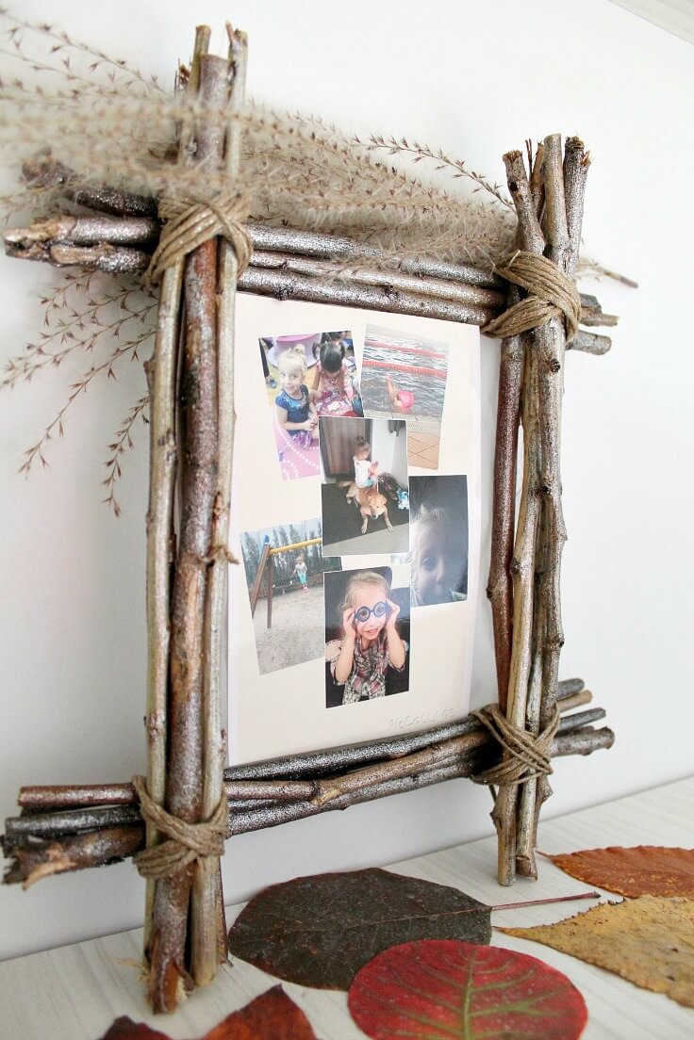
width of the photo of swimming pool near (403, 376) in scene (m): 0.05
the white photo paper long side (m): 0.19
length (the bundle of twigs near (540, 482)) (m): 0.35
length (the photo of girl with sunglasses near (368, 639)) (m): 0.06
the white photo paper near (349, 527)–the bundle of twigs near (540, 482) distance (m): 0.10
